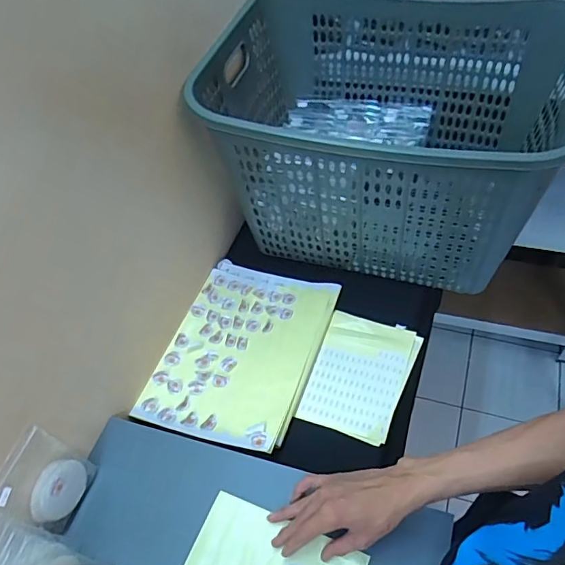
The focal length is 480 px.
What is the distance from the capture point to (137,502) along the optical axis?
0.640 metres

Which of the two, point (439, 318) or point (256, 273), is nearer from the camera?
point (256, 273)

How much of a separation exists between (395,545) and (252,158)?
0.580 metres

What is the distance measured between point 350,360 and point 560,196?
95.1 cm

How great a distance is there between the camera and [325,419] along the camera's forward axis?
2.446ft

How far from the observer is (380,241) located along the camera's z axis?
80.9 cm

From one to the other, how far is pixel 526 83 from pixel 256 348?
695 millimetres

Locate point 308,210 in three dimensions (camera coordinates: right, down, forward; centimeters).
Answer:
(4.4, -11.5, 81.2)

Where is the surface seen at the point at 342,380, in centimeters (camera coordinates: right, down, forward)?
(10.1, 16.6, 78.9)

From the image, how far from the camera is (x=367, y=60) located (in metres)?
1.040

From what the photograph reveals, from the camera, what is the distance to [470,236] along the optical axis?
734 mm

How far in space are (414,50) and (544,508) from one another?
0.885 m

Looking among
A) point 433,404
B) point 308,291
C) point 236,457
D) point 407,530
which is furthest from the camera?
point 433,404

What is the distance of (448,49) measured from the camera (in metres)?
0.970

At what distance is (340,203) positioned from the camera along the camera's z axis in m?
0.770

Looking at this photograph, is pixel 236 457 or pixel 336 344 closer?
pixel 236 457

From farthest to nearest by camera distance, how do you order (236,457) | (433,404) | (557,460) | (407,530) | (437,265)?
1. (433,404)
2. (437,265)
3. (236,457)
4. (407,530)
5. (557,460)

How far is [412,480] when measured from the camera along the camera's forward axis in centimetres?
51.1

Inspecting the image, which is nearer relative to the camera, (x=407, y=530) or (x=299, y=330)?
(x=407, y=530)

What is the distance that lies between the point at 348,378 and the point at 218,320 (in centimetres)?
26.1

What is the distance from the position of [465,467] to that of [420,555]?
0.168m

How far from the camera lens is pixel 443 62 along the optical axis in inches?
38.26

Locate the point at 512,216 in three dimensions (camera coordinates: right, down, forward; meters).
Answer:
(0.325, -0.090, 0.679)
